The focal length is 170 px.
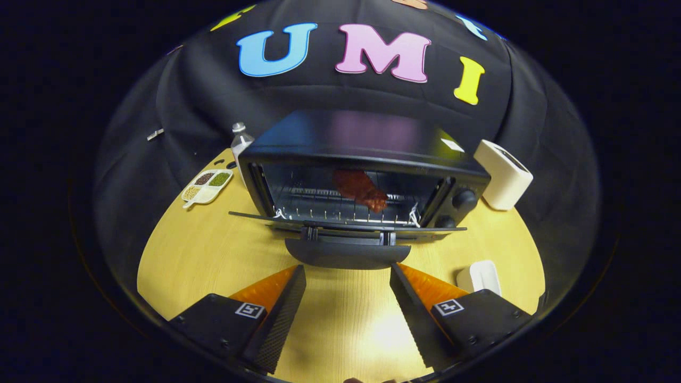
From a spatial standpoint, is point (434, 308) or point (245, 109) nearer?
point (434, 308)

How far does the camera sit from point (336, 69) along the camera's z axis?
0.484 metres

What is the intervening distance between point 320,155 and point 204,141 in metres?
0.801

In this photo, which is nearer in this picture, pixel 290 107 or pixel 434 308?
pixel 434 308

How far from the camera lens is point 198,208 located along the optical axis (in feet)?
1.068

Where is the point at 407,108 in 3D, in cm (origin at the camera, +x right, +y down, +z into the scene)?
(25.7, -43.1, 60.6)

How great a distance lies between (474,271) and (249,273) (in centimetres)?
36.3

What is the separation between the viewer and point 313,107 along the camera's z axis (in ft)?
1.992

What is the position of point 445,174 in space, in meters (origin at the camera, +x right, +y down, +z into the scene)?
(0.114, -0.032, 0.176)

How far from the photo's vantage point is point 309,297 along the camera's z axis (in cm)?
21.1

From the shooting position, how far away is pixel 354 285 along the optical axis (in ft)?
0.746

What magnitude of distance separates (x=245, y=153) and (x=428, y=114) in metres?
0.746

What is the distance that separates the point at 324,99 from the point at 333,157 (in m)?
0.580

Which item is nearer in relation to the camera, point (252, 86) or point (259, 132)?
point (252, 86)

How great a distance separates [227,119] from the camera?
0.571 metres

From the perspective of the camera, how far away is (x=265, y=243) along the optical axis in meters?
0.273

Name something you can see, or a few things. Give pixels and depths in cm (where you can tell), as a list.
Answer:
- white toaster (503, 174)
- wire rack (319, 204)
- clear bottle (241, 139)
- dark handle (347, 254)
- black toaster oven (367, 154): 17.8 cm
- white sectioned tray (206, 187): 37.0 cm

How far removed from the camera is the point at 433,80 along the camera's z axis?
491mm
